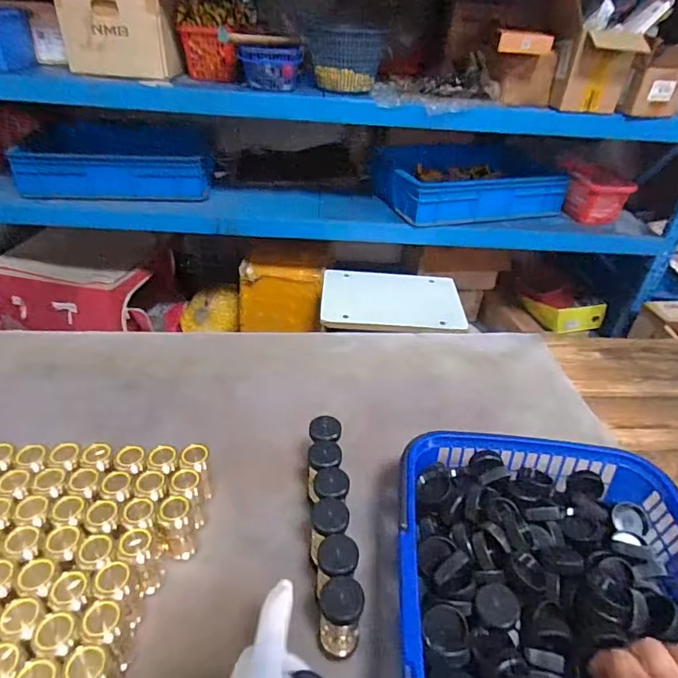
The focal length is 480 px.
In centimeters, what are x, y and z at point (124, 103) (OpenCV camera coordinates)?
(-51.7, -56.7, 116.1)

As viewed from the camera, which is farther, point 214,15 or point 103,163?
point 103,163

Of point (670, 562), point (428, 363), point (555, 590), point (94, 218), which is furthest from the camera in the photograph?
point (94, 218)

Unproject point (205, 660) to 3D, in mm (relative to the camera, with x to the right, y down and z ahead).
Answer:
(-111, 266, 398)

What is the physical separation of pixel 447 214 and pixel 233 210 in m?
0.712

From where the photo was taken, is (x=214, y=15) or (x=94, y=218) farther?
(x=94, y=218)

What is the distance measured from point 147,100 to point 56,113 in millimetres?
390

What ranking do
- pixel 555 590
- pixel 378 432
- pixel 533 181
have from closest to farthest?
pixel 555 590
pixel 378 432
pixel 533 181

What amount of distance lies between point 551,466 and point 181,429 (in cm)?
41.4

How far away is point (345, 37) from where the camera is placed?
1.182 meters

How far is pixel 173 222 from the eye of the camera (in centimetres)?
152.8

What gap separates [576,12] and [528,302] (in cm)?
97.7

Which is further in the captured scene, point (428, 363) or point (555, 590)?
point (428, 363)

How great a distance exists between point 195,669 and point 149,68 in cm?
117.8

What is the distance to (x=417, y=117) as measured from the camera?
109.7 cm

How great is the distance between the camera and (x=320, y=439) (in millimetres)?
510

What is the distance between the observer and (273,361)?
68.3cm

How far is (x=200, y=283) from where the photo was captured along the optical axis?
1754 millimetres

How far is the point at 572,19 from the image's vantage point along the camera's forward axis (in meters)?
1.004

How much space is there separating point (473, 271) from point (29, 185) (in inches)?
55.84

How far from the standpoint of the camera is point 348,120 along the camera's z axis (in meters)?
1.118

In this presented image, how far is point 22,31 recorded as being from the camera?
3.626ft

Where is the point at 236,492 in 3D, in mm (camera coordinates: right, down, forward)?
(-111, 165, 519)
